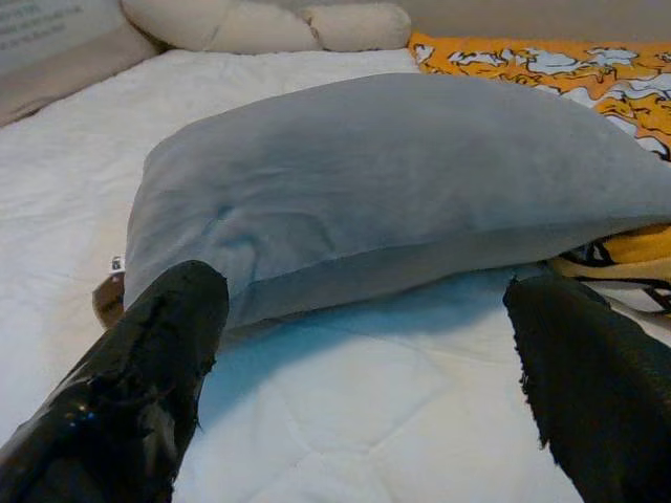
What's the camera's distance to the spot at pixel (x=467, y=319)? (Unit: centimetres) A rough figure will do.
About 34 centimetres from the camera.
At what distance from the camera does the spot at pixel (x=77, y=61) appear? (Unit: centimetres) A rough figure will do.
It's roughly 89 centimetres from the lens.
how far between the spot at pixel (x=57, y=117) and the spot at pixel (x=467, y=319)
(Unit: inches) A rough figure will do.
Around 29 inches.
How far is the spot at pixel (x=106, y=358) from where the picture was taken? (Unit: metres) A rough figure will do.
0.06 metres or so.
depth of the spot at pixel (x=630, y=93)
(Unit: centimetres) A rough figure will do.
Maybe 76 centimetres.
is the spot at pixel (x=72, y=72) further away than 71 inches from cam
no
